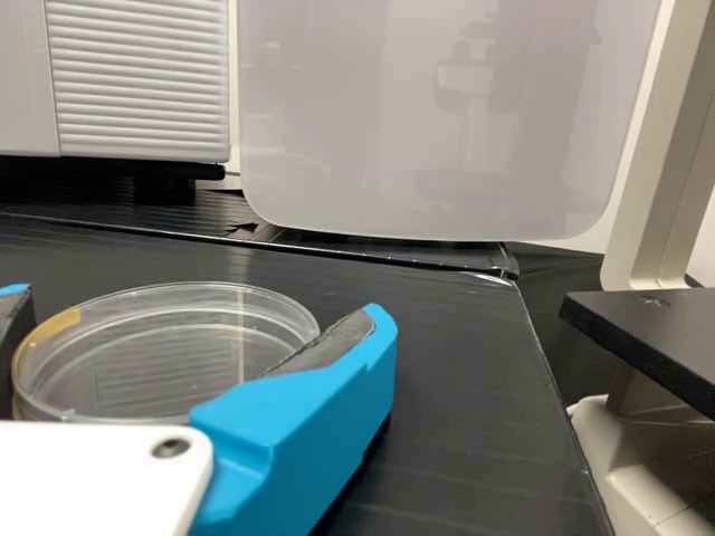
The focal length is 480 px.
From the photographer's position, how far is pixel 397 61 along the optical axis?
0.302 m

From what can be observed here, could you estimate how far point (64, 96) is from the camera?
1.231ft

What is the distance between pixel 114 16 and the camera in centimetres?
35.6

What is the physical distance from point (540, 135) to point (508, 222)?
6.4 centimetres

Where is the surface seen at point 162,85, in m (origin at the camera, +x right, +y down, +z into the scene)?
(-0.157, -0.146, 0.394)

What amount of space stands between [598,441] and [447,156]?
195mm

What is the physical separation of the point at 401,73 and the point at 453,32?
3.7 cm

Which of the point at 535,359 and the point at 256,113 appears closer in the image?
the point at 535,359

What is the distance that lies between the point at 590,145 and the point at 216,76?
11.51 inches

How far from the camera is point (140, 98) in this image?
0.394 meters

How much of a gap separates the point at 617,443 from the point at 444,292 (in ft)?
0.384

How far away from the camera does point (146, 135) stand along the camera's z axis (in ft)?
1.347

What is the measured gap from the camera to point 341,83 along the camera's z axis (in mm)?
304

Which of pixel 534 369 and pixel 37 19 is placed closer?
pixel 534 369

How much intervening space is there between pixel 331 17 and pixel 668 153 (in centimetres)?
20.4

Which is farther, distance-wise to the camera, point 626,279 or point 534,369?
point 626,279

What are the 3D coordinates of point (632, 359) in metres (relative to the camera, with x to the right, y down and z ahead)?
(0.113, 0.038, 0.202)

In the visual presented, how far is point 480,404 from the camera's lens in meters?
0.173

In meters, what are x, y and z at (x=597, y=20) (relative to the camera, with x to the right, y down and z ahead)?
(0.143, -0.147, 0.294)

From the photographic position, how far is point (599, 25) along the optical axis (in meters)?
0.296

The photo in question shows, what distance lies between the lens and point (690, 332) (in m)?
0.209
